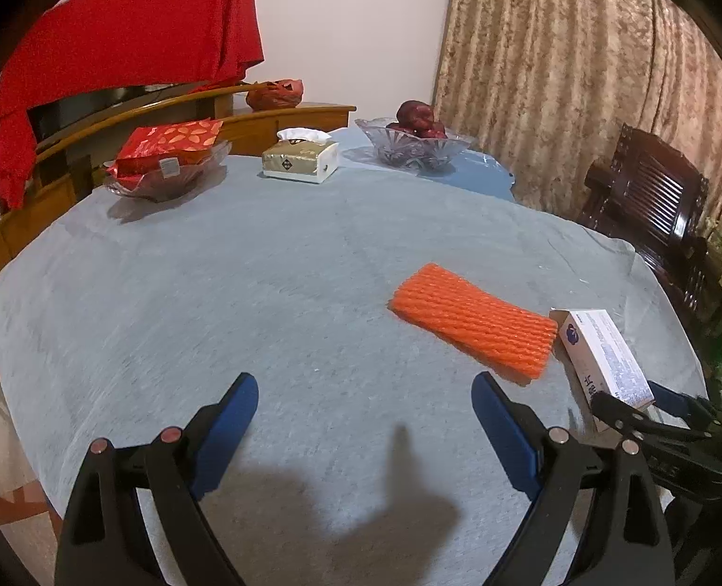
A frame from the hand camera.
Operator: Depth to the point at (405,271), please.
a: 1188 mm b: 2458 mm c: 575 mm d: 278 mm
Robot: d
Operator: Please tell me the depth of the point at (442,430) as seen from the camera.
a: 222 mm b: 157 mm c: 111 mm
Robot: b
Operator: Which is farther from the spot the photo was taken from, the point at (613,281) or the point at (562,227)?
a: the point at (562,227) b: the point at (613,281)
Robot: a
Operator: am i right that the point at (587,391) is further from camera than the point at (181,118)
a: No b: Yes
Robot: a
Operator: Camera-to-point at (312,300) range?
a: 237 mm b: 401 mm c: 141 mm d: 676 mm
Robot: a
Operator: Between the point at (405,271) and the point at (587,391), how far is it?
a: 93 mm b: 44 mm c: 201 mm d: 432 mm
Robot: c
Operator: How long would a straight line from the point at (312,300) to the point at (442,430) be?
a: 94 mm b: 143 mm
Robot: b
